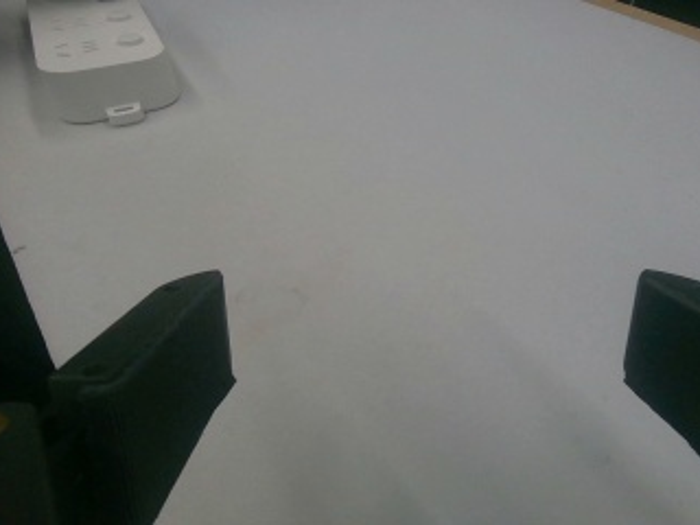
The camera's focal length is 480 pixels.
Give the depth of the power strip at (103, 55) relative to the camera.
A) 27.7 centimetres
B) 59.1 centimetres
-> A
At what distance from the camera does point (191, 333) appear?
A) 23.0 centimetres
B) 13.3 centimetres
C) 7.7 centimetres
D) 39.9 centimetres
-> C
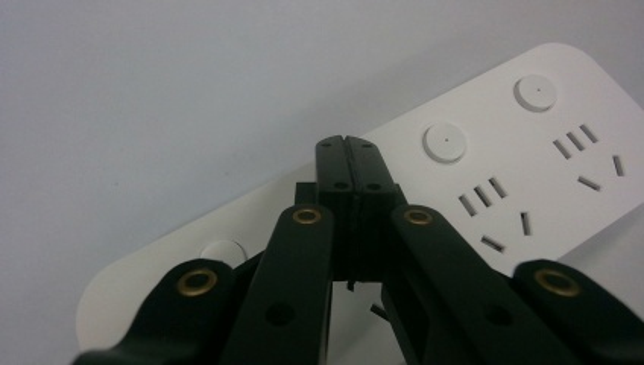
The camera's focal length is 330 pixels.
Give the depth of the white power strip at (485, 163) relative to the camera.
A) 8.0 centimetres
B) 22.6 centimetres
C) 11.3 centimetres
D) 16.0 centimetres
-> C
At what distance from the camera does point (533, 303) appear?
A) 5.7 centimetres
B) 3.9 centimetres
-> A
